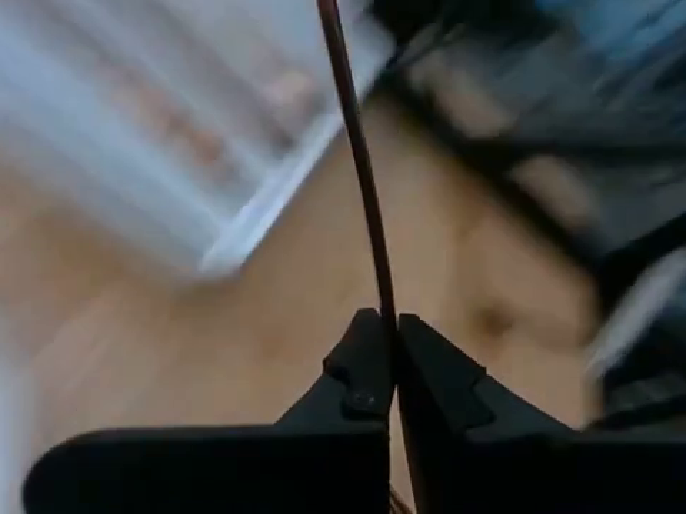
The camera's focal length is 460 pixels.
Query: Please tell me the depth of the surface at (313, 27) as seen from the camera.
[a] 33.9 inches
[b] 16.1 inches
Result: b
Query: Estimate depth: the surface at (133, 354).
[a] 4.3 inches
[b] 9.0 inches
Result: b
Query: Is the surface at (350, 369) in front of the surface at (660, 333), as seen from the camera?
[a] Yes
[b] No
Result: a
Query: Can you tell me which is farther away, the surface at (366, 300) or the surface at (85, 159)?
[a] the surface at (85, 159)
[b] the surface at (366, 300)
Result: b
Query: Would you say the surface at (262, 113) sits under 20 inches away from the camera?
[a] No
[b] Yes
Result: b
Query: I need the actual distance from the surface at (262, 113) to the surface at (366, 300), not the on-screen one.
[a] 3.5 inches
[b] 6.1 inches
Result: b
